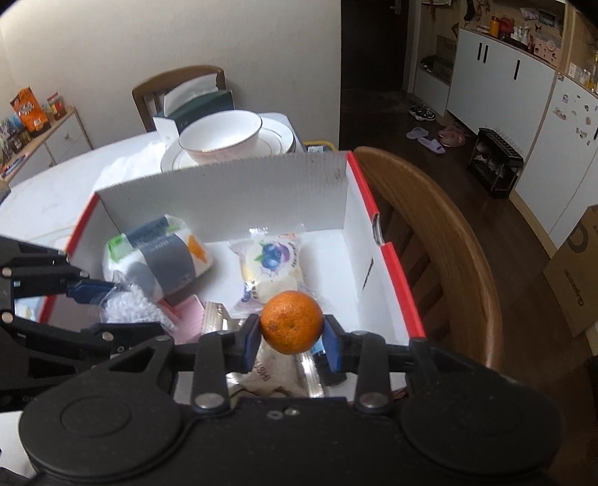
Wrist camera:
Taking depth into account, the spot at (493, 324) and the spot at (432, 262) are 15 cm apart.
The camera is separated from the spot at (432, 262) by 35 cm.
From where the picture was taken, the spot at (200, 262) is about 28 cm away.
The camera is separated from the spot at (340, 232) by 33 cm.
